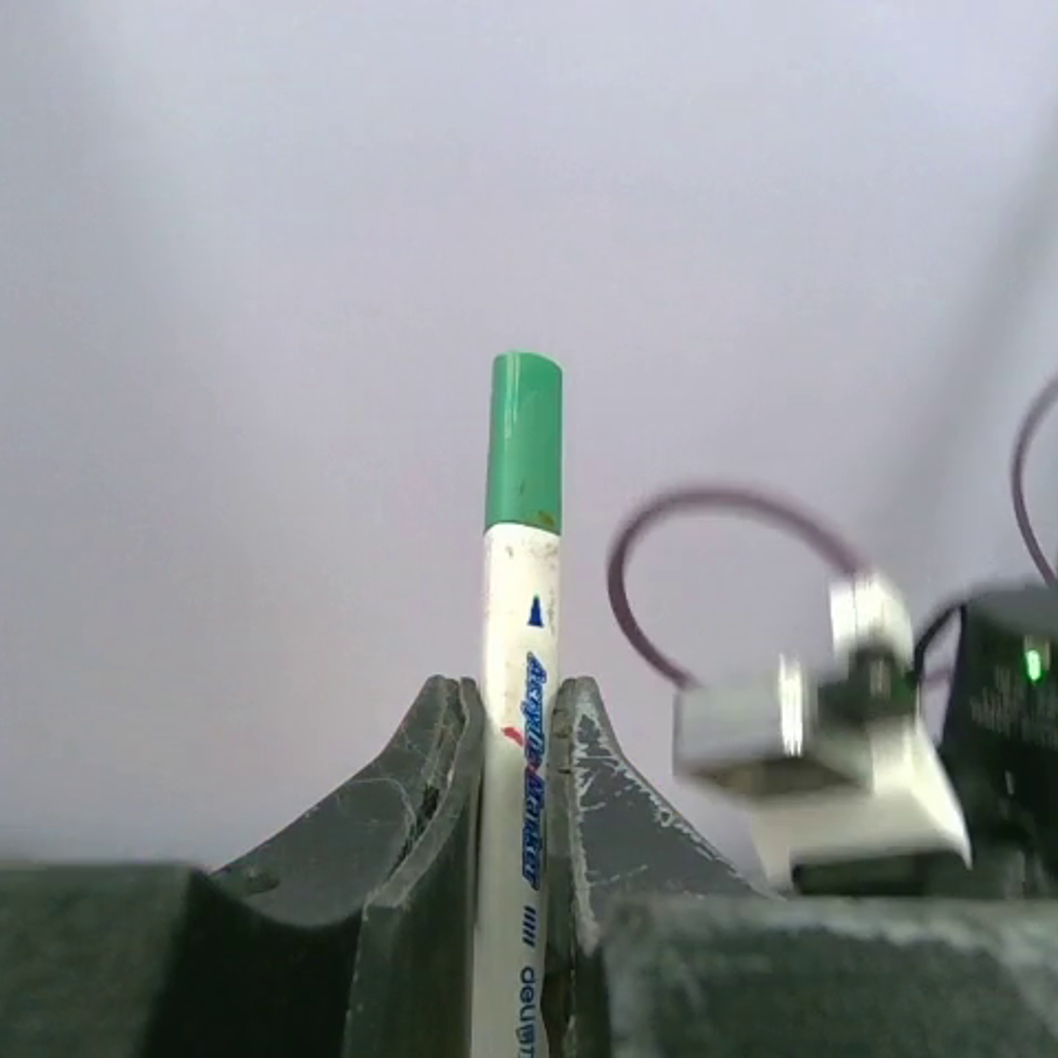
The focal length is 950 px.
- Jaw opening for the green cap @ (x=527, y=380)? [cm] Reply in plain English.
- The green cap @ (x=527, y=380) is roughly 1 cm across.
